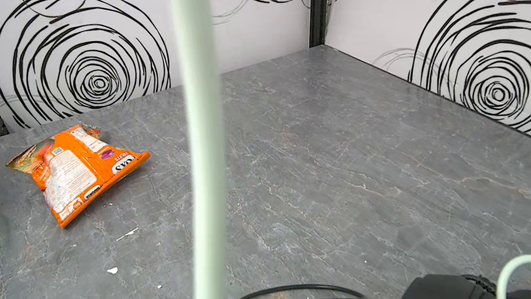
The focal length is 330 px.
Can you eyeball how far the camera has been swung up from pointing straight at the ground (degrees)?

54 degrees.

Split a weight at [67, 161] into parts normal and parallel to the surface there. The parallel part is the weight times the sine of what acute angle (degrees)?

20 degrees.

